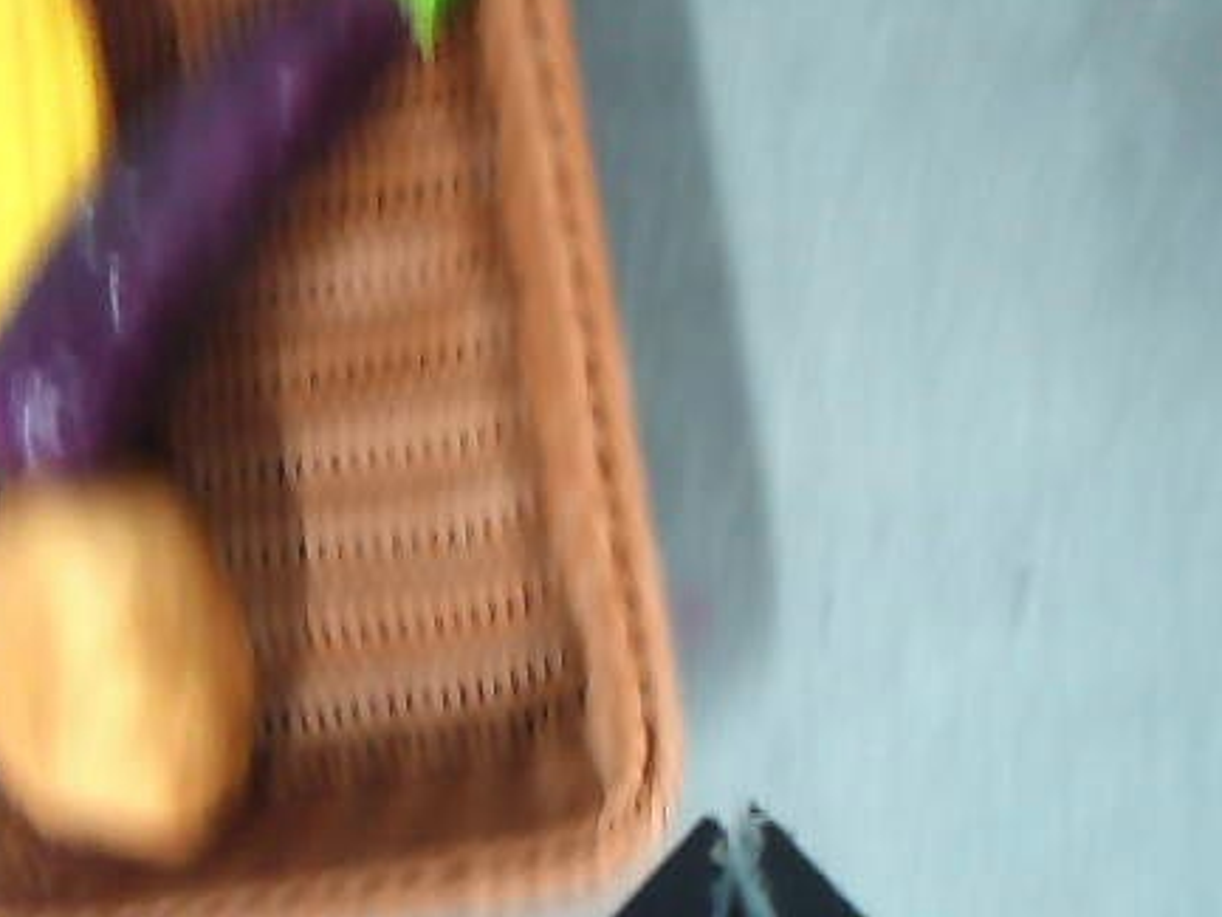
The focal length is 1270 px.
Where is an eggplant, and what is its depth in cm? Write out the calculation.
Location: (71, 385)
Opposite edges: (135, 130), (257, 221)
Size in the image = sqrt((257 - 135)^2 + (221 - 130)^2) = 152 px
Actual size ≈ 3.4 cm
Depth = focal length * actual size / size in the image = 1270 * 3.4 / 152 = 28.4 cm
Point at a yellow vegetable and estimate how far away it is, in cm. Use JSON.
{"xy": [29, 117], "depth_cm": 29.4}
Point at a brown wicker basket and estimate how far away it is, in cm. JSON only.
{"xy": [404, 450], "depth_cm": 34.4}
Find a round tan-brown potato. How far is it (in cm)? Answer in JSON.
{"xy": [111, 647], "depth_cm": 28.7}
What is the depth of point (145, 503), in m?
0.296
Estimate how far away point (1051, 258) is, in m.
0.338
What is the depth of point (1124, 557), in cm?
34.1
